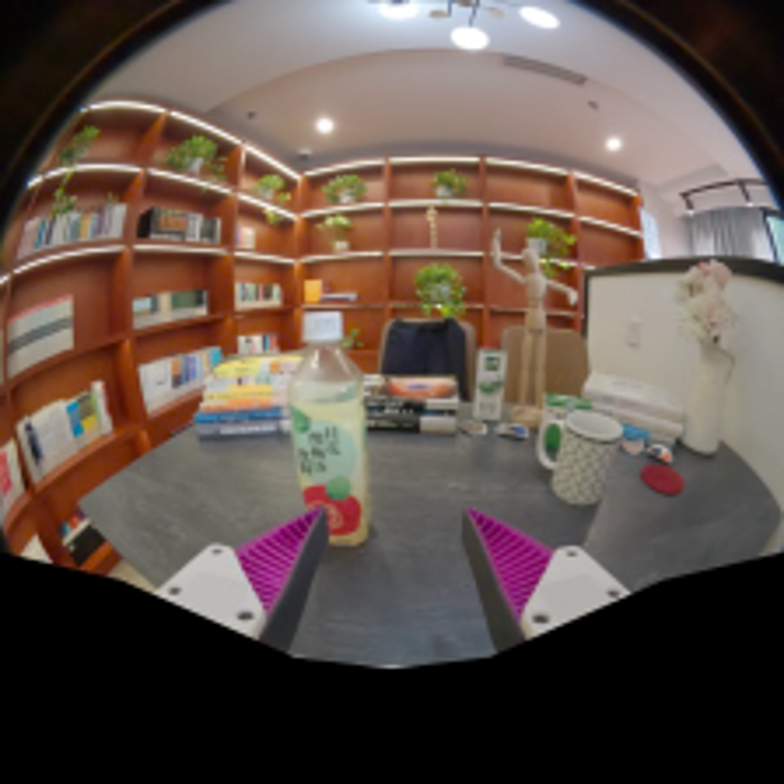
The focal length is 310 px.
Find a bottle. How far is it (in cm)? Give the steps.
Pixel: (327, 449)
Endpoints: (291, 432), (364, 425)
Apparent span = sqrt((364 - 291)**2 + (432 - 425)**2) = 73 px
Actual span ~ 6.2 cm
Depth = focal length * actual span / apparent span = 310 * 6.2 / 73 = 26.3 cm
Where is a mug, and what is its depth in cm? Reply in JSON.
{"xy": [582, 453], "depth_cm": 31.7}
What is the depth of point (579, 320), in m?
2.137
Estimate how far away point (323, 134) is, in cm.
171.7
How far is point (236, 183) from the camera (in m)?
1.455
